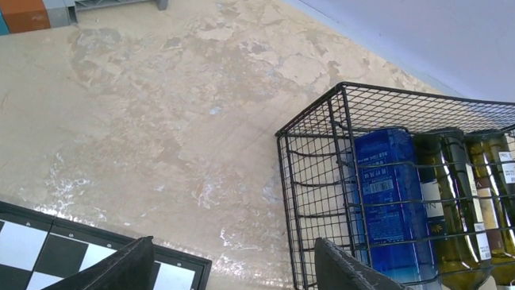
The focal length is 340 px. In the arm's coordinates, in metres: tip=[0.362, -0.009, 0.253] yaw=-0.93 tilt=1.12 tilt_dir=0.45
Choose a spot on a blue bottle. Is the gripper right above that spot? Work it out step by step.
Blue bottle: pixel (401, 260)
Where the gripper would land: (161, 260)
Gap right in the picture ≈ 0.266 m
Gap up in the picture ≈ 0.002 m
Picture right, in the arm's axes = (cos(yaw), sin(yaw)) = (cos(-0.93), sin(-0.93)) = (0.598, -0.802)
Picture up, in the arm's axes = (-sin(yaw), cos(yaw)) = (0.802, 0.598)
Move = gap right × picture right + gap up × picture up = 0.266 × (0.598, -0.802) + 0.002 × (0.802, 0.598) = (0.161, -0.212) m
Target = tip + move = (0.362, -0.009) + (0.161, -0.212) = (0.523, -0.221) m
Distance to move = √(0.161² + (-0.212)²) = 0.266 m
Lined up (within 0.02 m)? 0.266 ≥ 0.02, so no
